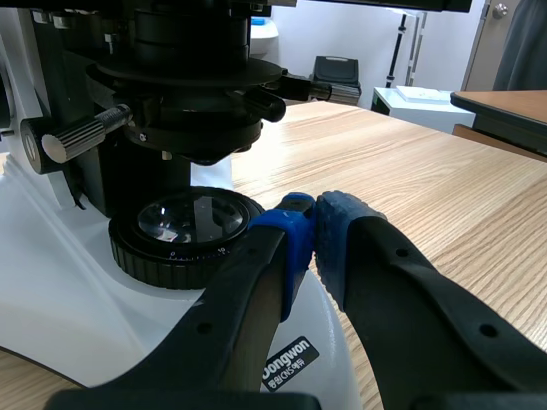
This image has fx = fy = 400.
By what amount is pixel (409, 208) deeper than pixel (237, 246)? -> Estimated 26.6 centimetres.
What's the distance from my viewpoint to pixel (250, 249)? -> It's roughly 10.9 centimetres from the lens.
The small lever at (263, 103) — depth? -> The camera is 13.0 centimetres from the small lever at (263, 103).
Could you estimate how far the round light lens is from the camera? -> The round light lens sits about 15.9 centimetres away.
